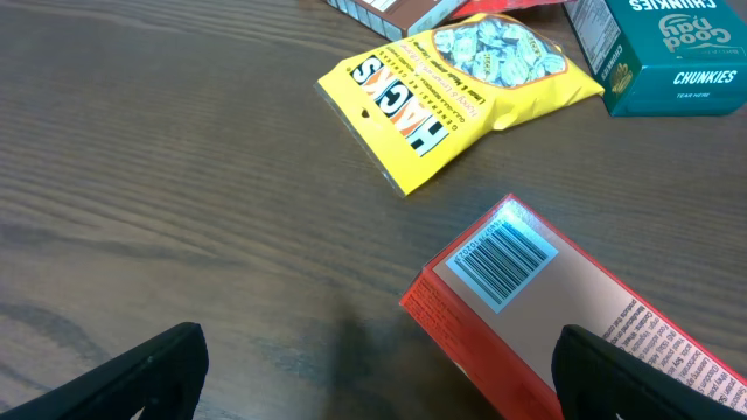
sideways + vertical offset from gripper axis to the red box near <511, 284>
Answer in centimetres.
Right: 5.6 cm, down: 2.2 cm
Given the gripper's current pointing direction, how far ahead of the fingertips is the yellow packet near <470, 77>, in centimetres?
18.4 cm
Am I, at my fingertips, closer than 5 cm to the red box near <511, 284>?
No
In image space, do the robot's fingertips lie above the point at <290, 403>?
Yes
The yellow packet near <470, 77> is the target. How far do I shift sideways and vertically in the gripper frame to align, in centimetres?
Right: 6.0 cm, up: 4.2 cm
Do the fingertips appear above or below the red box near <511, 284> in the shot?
Below
